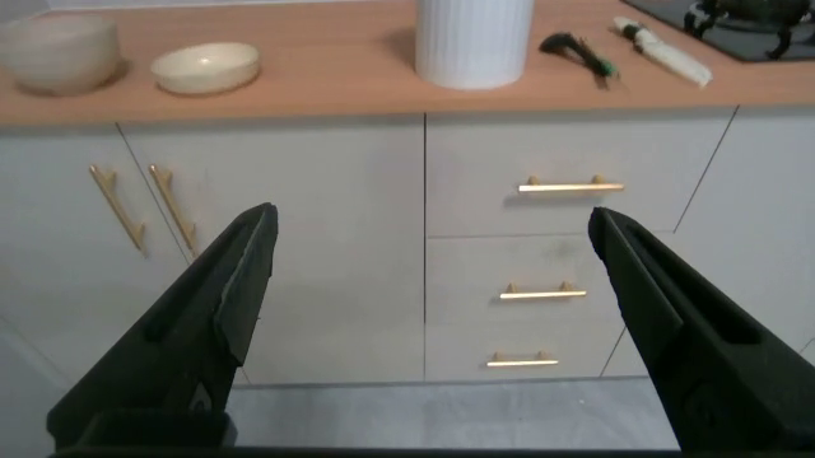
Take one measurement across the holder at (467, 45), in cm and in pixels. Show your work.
True size ≈ 13.4 cm
Opposite edges: (415, 45), (527, 45)
Size in pixels = 527 − 415 = 112 px
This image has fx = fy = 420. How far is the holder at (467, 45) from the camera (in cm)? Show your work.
Depth = focal length × true size / size in pixels = 420 × 13.4 / 112 = 50.2 cm
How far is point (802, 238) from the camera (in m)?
0.666
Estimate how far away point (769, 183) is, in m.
0.591
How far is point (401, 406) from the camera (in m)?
0.978
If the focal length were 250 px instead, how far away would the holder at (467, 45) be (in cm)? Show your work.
Depth = focal length × true size / size in pixels = 250 × 13.4 / 112 = 29.9 cm
